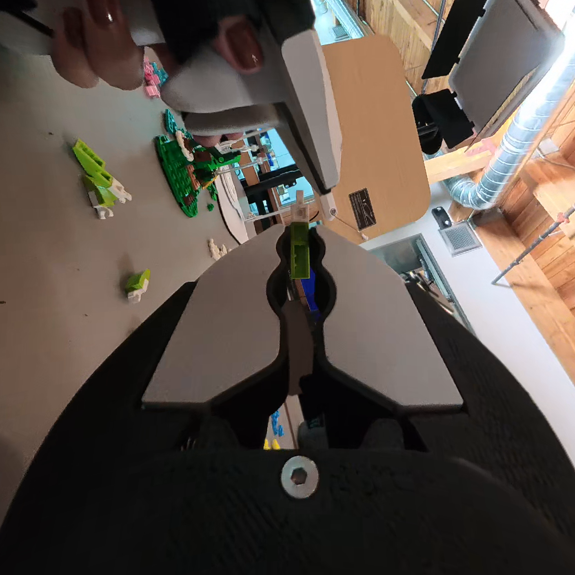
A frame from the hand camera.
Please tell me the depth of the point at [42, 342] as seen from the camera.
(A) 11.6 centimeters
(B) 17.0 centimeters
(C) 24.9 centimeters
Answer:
A
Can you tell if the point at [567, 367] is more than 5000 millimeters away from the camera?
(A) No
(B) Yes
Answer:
A
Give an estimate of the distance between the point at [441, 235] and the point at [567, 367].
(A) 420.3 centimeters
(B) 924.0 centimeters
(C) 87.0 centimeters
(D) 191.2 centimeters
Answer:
D
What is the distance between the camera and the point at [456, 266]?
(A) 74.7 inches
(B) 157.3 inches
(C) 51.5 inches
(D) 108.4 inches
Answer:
B
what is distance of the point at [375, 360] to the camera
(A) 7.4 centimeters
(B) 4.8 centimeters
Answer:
A
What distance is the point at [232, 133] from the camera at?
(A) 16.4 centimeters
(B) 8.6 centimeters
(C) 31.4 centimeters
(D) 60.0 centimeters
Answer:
A
